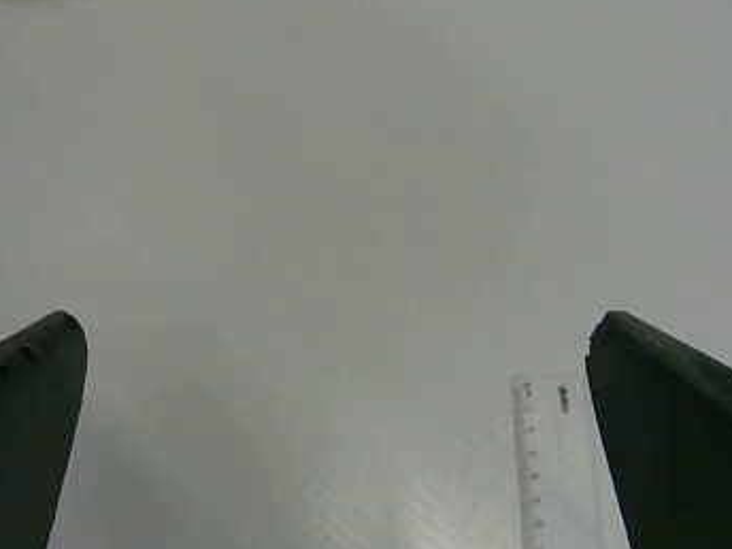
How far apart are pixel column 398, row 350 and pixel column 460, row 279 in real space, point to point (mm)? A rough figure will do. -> The segment joining pixel column 398, row 350 and pixel column 460, row 279 has a length of 45mm.
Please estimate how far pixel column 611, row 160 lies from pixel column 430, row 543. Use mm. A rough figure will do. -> Pixel column 611, row 160 and pixel column 430, row 543 sit about 207mm from each other.
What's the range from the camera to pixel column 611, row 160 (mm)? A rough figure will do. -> Pixel column 611, row 160 has a depth from the camera of 426mm.
